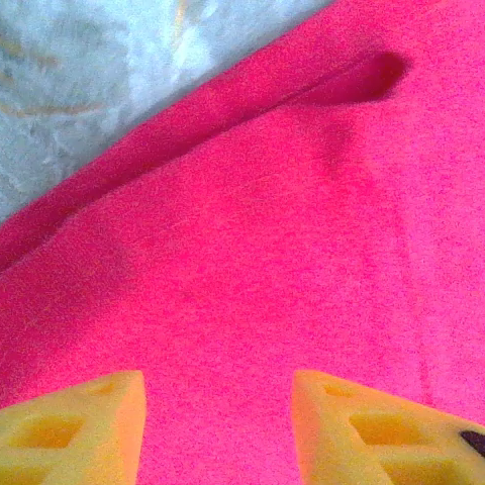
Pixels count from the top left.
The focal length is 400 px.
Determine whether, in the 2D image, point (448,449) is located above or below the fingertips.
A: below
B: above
A: below
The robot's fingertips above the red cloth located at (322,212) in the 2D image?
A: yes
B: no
B: no
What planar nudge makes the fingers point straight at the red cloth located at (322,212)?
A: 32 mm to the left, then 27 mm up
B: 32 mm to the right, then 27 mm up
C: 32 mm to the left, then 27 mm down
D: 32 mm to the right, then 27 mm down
B: 32 mm to the right, then 27 mm up
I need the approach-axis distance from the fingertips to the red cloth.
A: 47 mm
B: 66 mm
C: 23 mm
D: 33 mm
A: 47 mm
